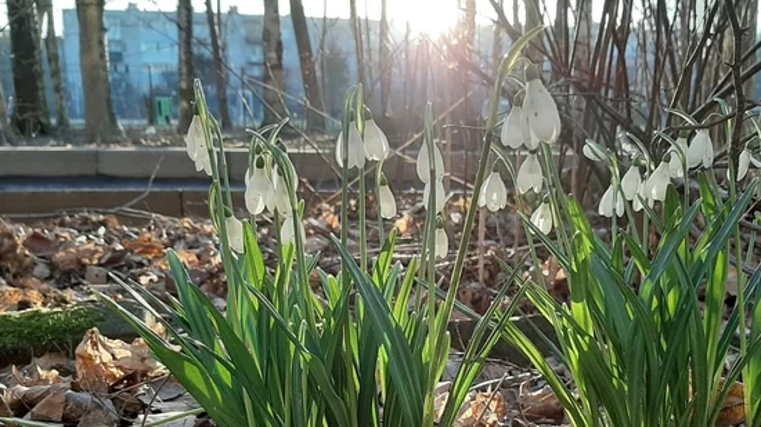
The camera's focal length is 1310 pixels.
distance from the drooping white flower near <541, 112> to the clump of snowdrops near <325, 333> (cm) = 15.5
physical length of the drooping white flower near <541, 112> (cm) = 2.6
front-most of the drooping white flower near <541, 112>, the clump of snowdrops near <325, 333> = drooping white flower
